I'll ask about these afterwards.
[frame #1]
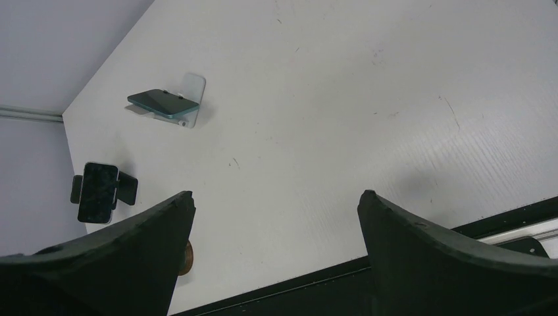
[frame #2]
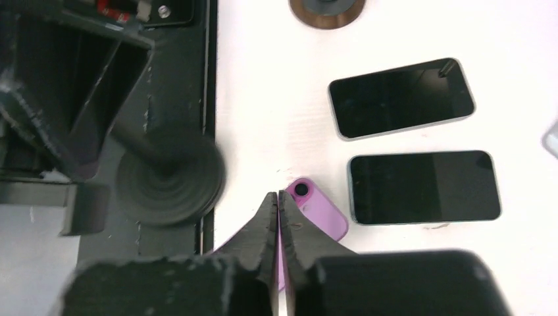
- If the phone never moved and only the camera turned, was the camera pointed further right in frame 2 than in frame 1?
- no
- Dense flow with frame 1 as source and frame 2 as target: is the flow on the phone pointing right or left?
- right
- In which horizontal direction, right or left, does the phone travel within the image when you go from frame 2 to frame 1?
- left
